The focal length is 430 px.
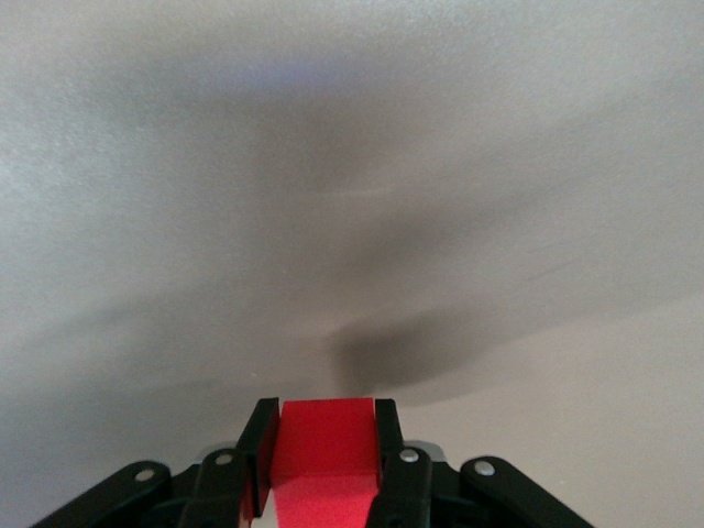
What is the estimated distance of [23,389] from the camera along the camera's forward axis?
0.623 ft

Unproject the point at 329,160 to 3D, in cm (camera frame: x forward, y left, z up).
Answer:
(14.2, 0.8, 3.5)

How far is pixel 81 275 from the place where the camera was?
162 millimetres

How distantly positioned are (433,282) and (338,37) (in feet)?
0.30

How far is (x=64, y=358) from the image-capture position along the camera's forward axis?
0.594 feet

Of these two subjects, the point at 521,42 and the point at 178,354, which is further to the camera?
the point at 178,354

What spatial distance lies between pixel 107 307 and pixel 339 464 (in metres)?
0.11

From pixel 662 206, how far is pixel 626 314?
0.05m

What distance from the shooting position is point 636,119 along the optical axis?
0.14m

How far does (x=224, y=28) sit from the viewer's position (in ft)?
0.40

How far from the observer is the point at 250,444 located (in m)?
0.13

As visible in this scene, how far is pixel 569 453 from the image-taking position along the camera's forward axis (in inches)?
8.42

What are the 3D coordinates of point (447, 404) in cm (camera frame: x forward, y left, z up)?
(19.6, -4.3, -6.4)

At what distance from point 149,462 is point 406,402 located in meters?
0.11

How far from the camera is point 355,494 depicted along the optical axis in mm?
136

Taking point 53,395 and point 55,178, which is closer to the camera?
point 55,178

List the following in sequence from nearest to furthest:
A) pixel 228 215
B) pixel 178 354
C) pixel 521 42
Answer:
pixel 521 42 < pixel 228 215 < pixel 178 354
